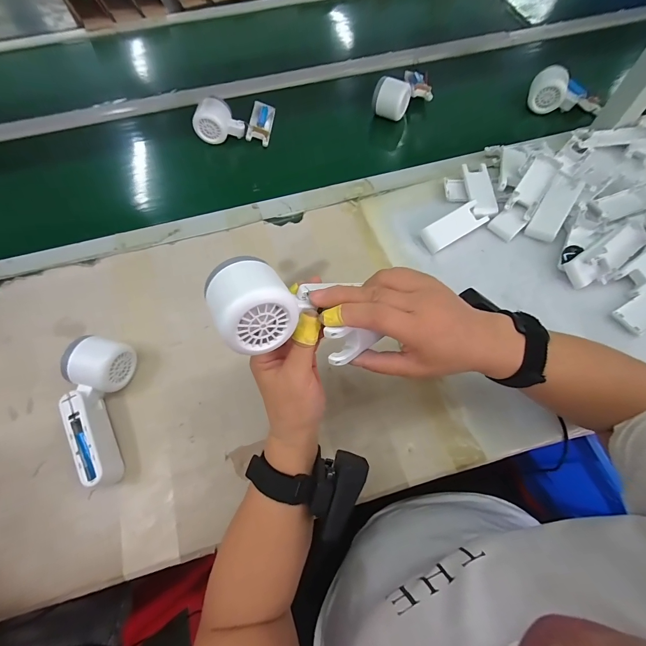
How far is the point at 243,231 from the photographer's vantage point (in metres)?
0.495

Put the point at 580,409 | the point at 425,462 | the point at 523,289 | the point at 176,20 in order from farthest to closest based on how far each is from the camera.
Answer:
the point at 176,20, the point at 523,289, the point at 425,462, the point at 580,409

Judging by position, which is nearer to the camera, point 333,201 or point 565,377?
point 565,377

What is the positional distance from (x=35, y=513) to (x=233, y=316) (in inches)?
13.27

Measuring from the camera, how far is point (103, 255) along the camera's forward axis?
1.558 feet

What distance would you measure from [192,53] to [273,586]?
118.4cm

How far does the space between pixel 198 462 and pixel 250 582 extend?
0.131 metres

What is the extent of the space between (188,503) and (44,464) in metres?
0.171

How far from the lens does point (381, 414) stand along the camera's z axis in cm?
37.8

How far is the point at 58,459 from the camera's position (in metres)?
0.363

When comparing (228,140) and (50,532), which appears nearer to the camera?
(50,532)

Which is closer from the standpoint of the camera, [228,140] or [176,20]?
[228,140]

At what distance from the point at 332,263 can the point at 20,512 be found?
45.6cm

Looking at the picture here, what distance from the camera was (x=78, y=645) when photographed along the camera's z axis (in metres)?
0.435

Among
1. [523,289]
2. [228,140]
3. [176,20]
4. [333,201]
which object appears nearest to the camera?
[523,289]

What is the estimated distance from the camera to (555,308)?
0.429 metres

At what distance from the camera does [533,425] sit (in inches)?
14.59

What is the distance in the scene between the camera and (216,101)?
22.26 inches

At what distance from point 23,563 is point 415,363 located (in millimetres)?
420

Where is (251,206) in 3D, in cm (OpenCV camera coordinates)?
(-11.5, -18.5, 51.8)

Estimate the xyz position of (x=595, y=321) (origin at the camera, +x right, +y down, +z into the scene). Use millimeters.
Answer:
(354, -2, 421)

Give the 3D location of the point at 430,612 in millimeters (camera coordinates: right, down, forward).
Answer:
(79, 213, 239)

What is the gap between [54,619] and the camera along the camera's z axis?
0.431 meters
